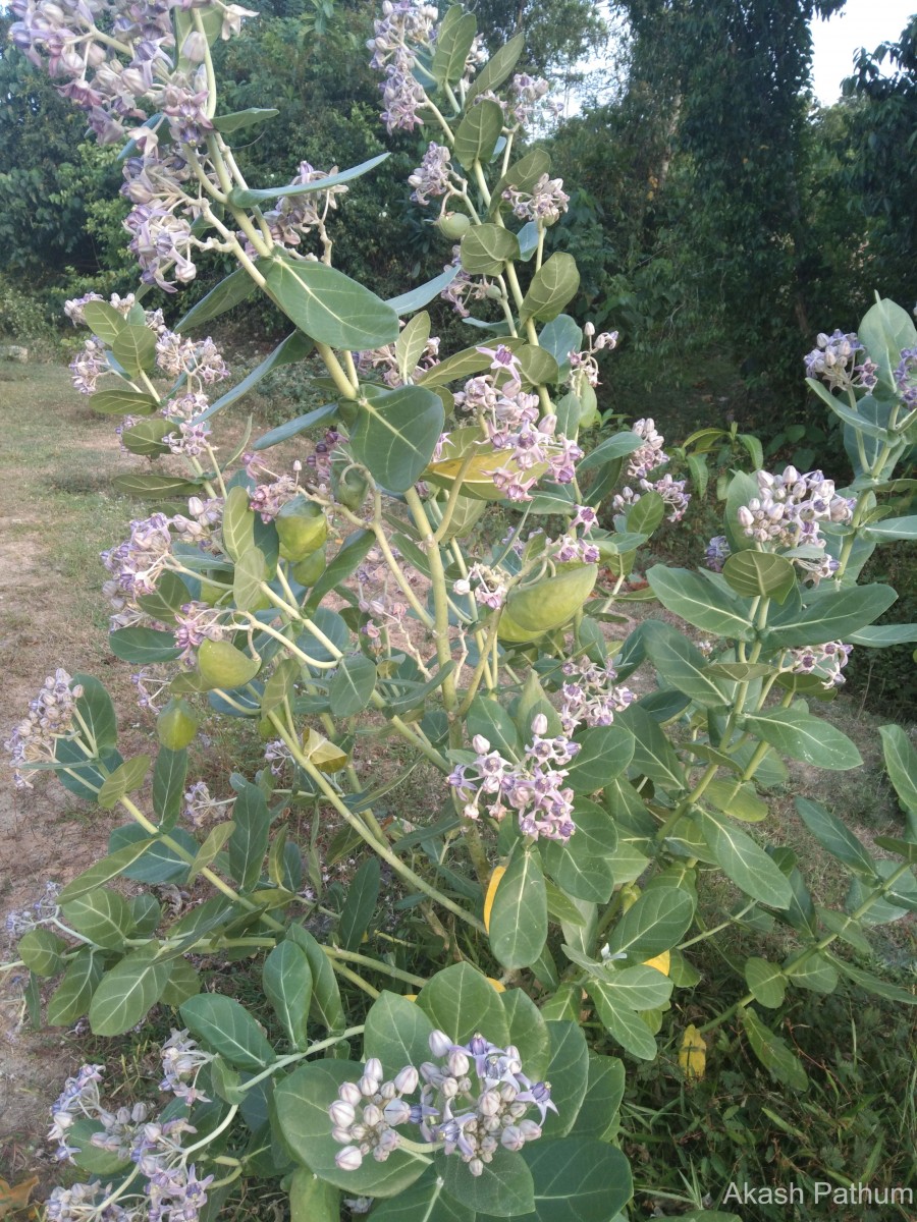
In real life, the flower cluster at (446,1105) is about 134 mm long.
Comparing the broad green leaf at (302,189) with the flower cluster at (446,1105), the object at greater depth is the broad green leaf.
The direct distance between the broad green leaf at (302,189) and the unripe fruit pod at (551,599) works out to 347 mm.
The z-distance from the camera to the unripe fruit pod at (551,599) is 895 mm.
